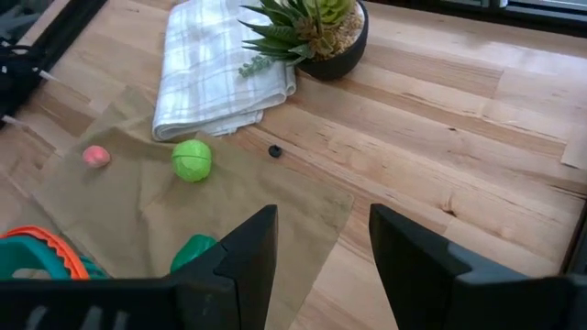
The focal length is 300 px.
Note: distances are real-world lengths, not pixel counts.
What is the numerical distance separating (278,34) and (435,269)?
0.973 ft

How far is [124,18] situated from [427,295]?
2.352 ft

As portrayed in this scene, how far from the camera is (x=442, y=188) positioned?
0.979ft

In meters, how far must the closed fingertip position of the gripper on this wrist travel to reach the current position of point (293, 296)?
0.226

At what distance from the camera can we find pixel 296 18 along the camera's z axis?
0.301 meters

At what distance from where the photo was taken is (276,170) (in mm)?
360

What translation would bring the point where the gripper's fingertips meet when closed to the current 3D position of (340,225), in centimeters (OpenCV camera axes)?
(3.4, 4.6, 20.5)

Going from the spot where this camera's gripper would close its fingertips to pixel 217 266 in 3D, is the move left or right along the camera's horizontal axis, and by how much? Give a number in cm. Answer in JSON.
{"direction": "left", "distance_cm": 2.7}

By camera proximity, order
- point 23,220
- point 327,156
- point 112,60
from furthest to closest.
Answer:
point 112,60 → point 23,220 → point 327,156

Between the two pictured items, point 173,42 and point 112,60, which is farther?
point 112,60

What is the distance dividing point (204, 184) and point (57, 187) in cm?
27.2

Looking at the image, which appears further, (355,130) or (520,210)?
(355,130)

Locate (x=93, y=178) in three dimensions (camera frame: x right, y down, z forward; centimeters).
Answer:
(-31.1, 2.0, 44.7)

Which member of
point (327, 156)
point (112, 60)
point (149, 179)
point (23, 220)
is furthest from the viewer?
point (112, 60)

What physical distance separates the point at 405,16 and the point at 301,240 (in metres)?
0.315

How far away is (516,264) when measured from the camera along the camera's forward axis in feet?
0.845

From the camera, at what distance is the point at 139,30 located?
1.816 feet

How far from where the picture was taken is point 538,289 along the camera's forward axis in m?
0.040

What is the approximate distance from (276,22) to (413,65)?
0.171 meters

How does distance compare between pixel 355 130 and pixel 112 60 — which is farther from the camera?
pixel 112 60

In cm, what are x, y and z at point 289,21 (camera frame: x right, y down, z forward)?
(-0.9, -14.8, 30.7)

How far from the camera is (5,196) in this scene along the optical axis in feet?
1.621

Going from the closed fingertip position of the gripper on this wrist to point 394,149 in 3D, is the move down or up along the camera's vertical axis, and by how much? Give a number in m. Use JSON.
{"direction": "up", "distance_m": 0.035}

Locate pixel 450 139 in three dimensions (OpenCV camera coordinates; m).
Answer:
(0.161, -0.027, 0.313)

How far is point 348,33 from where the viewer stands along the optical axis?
33.2 centimetres

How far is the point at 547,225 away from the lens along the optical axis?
262mm

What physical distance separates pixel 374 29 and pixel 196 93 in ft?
0.845
